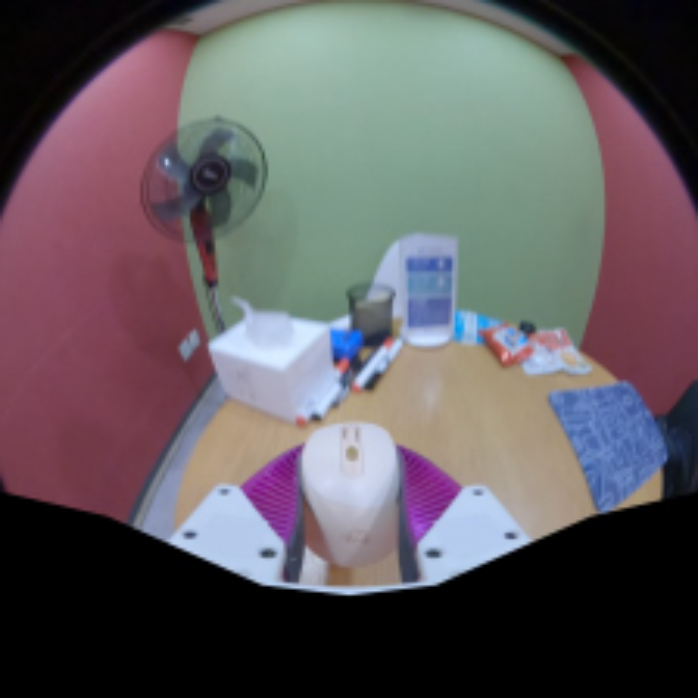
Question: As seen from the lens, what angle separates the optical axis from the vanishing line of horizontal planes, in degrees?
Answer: 32

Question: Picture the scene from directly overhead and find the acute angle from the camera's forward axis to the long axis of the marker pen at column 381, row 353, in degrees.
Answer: 29

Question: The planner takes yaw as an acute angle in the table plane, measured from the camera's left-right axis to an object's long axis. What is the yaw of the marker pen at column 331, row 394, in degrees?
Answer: 59

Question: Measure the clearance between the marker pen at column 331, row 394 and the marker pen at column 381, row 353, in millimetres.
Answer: 18

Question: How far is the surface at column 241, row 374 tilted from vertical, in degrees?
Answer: 1

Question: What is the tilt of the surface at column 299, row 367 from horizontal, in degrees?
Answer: 86

